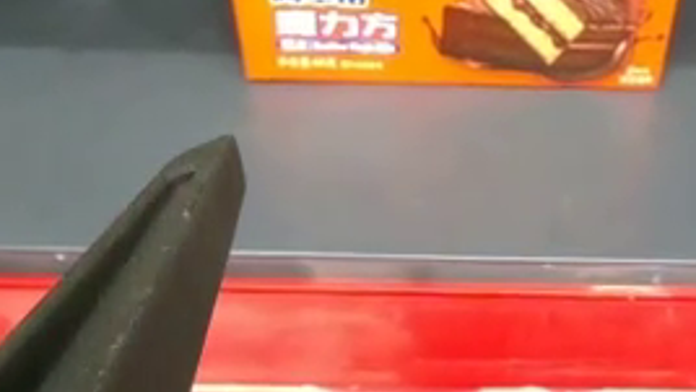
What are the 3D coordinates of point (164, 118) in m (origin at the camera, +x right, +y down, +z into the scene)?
(-0.068, -0.030, 0.347)

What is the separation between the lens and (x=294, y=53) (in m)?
0.347

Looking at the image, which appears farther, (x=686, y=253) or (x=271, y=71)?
(x=271, y=71)

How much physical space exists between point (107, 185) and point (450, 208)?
0.119 m

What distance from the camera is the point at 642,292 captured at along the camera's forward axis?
27.4cm

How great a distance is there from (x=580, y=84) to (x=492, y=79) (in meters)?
0.037

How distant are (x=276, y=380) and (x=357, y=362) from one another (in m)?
0.027

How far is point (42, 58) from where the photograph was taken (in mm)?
385

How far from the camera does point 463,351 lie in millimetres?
286

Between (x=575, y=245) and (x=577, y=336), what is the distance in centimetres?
3.1

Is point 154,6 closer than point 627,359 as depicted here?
No

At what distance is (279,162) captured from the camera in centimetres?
32.2

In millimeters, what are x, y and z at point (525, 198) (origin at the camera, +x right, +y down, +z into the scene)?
(64, 1, 300)

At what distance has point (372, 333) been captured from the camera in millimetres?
287

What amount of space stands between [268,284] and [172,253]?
183mm

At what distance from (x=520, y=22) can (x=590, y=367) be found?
0.442ft

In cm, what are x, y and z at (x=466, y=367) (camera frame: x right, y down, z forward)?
(4.0, 5.8, 28.8)

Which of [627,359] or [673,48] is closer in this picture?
[627,359]

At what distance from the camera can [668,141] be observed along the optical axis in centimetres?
32.1

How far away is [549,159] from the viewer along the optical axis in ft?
1.035

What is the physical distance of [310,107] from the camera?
34.5 centimetres
